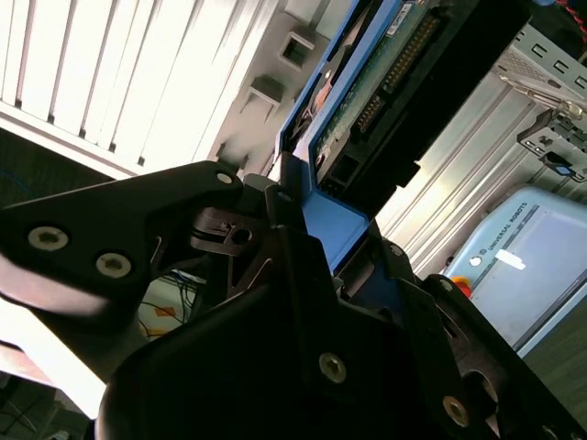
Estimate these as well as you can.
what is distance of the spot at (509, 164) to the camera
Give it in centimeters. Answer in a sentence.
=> Its depth is about 47.6 cm.
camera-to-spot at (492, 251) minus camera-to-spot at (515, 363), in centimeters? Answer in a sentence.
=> My estimate is 40.6 cm.
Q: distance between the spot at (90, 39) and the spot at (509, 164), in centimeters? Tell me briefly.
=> Somewhere around 53.7 cm.
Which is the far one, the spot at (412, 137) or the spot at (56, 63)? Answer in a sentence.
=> The more distant is the spot at (56, 63).
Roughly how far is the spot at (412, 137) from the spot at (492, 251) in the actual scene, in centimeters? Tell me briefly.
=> roughly 46.5 cm
